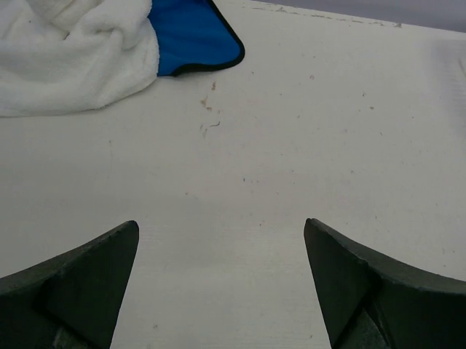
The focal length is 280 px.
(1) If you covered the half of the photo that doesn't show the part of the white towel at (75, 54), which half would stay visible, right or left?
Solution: left
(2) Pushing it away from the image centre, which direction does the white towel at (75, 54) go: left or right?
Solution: left
